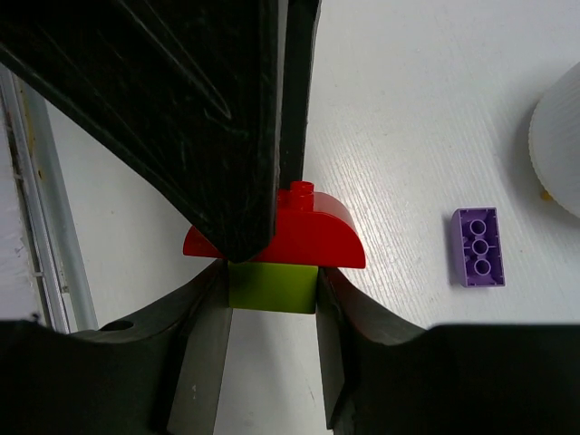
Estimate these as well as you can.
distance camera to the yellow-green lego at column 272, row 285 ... 0.127 metres
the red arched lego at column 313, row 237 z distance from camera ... 0.120 metres
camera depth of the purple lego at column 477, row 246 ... 0.292 metres
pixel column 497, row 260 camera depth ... 0.282 metres
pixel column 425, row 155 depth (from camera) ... 0.318 metres
